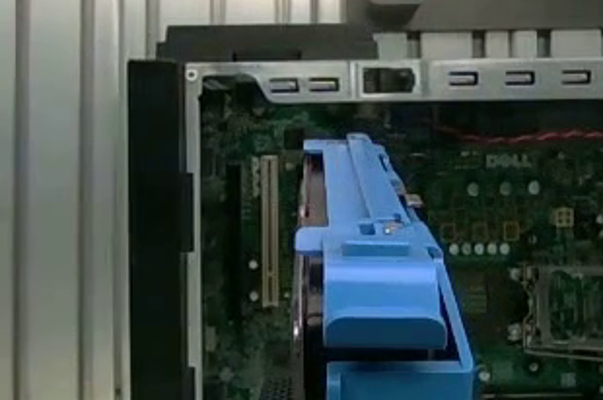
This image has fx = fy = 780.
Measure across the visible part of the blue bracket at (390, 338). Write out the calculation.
Actual size: about 2.2 cm
Edge pixels: (325, 345), (463, 331)
Size in pixels = sqrt((463 - 325)^2 + (345 - 331)^2) = 139 px
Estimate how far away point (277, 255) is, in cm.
43.9
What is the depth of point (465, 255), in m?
0.446
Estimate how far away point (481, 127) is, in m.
0.311
